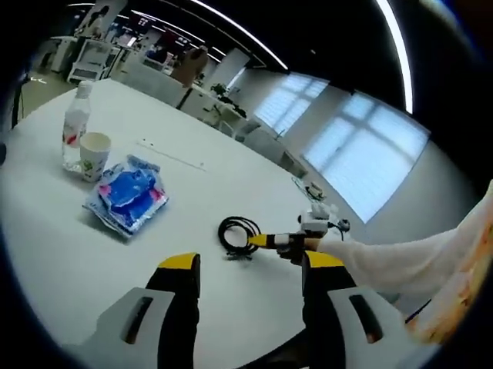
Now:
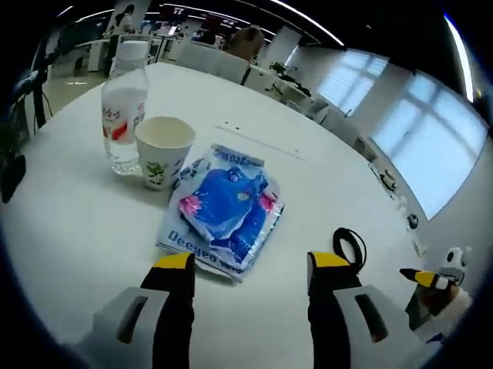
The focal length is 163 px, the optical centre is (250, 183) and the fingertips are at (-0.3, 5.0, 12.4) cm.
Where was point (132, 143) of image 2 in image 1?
[78, 148]
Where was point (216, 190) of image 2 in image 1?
[122, 182]
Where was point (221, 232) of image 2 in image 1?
[117, 203]
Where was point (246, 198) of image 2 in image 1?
[138, 188]
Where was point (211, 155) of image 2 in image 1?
[125, 162]
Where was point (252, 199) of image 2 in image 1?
[142, 189]
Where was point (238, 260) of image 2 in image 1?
[129, 225]
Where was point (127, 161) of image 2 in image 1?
[73, 161]
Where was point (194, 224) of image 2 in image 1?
[105, 200]
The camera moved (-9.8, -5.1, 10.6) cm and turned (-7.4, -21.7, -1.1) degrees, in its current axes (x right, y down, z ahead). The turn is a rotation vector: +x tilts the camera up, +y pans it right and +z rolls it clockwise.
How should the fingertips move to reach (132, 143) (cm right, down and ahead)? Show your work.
Match in image 1: (78, 148)
Lens distortion: too large to triangulate
Estimated depth ≈ 15.2 cm
Right of the camera ≈ -14.0 cm
Down from the camera ≈ -4.7 cm
From the fingertips = (right, down, depth) - fingertips = (-14.0, -4.7, 15.2) - (-0.3, 5.0, 12.4) = (-13.7, -9.7, 2.8) cm
If I closed now, would that point be between the fingertips? no
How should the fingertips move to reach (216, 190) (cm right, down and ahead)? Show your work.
Match in image 1: (122, 182)
Lens distortion: noticeable, but triangulation still works here
With the camera's turn undone = (122, 182) rotated by (7.4, 21.7, 1.1) degrees = (201, 161)
Shift in y = 161 - 190 = -29 px
Pixels from centre = 161 - 183 = -22 px
Depth = (focal length * move down - pixels from centre * move ahead) / shift = (163 * (-5.1) - (-22) * 10.6) / (-29) = (-831.3 - (-233.2)) / (-29) = -598.1 / (-29) = 20.6 cm
Right of the camera = (x - centre x) * depth / focal length = (216 - 250) * 20.6 / 163 = -4.3 cm
Down from the camera = (y - centre y) * depth / focal length = (190 - 183) * 20.6 / 163 = 0.9 cm
From the fingertips = (right, down, depth) - fingertips = (-4.3, 0.9, 20.6) - (-0.3, 5.0, 12.4) = (-4.0, -4.1, 8.2) cm
If I closed now, would that point be between the fingertips? no
